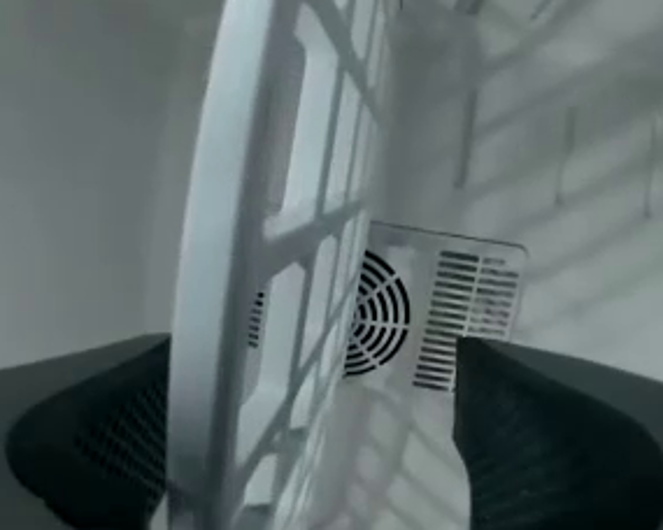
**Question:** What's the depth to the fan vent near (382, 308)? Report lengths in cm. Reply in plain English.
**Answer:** Close to 20.0 centimeters.

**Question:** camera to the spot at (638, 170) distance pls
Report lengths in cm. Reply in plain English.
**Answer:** Close to 15.8 centimeters.

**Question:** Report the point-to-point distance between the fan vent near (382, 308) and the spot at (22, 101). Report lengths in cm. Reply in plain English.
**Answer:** My estimate is 20.6 centimeters.

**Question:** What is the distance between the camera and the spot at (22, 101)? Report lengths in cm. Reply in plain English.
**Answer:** I'd say 11.1 centimeters.

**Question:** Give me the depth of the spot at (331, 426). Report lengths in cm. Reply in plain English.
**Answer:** Approximately 22.8 centimeters.

